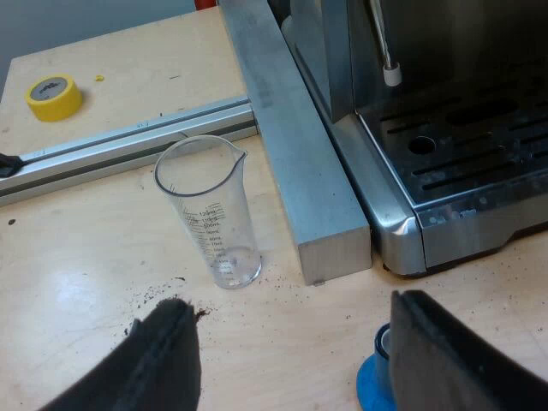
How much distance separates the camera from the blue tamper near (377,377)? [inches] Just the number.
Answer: 12
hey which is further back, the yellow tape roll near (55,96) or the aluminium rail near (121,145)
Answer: yellow tape roll
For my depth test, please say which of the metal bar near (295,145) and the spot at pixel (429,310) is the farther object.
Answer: metal bar near (295,145)
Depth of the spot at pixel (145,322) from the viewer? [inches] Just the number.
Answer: 4
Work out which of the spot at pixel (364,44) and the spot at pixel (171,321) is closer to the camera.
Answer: spot at pixel (171,321)
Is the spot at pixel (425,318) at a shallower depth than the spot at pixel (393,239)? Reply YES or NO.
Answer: YES
